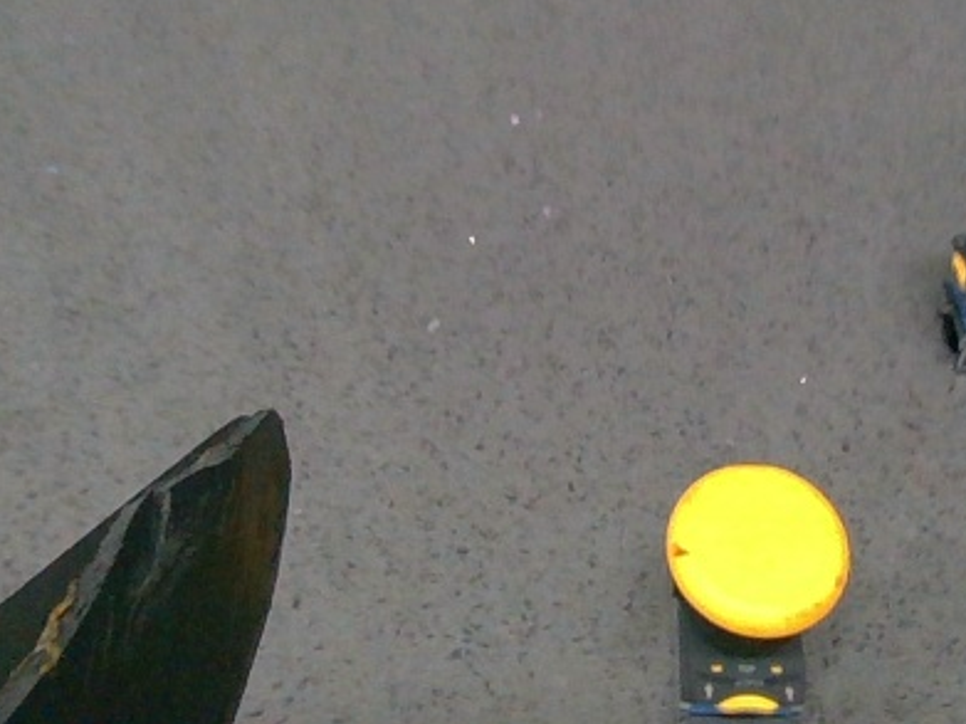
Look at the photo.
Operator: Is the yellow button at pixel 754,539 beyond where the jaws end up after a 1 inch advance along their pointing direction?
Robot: Yes
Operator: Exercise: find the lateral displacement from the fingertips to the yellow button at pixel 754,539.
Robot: From here, 1.0 inches right.
